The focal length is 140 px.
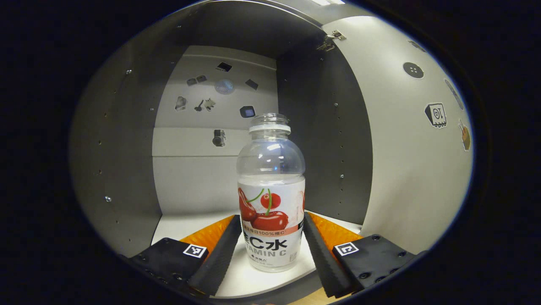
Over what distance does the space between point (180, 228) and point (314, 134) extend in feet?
1.279

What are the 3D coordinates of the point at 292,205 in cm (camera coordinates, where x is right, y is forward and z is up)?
(1.9, 10.3, -4.6)

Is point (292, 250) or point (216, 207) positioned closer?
point (292, 250)

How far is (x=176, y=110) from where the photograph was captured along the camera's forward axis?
0.274 m

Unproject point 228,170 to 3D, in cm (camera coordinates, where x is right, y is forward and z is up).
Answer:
(-10.8, 34.7, -4.6)

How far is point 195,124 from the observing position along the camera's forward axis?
0.305 metres

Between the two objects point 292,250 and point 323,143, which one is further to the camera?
point 323,143

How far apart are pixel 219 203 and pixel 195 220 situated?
0.089 meters

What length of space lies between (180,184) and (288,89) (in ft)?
1.463

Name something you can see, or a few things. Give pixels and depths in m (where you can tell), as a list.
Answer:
- door (413,169)
- white shelf (190,228): 0.205 m
- clear bottle (270,203)

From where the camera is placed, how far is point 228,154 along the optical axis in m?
0.348

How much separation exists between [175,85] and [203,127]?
0.580 ft

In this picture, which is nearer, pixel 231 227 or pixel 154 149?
pixel 231 227

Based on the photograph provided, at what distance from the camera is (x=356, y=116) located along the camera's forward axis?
0.677 feet

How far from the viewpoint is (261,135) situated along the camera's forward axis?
0.119 meters

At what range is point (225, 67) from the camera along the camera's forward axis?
0.343 metres

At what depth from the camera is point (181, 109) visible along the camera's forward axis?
0.922 feet
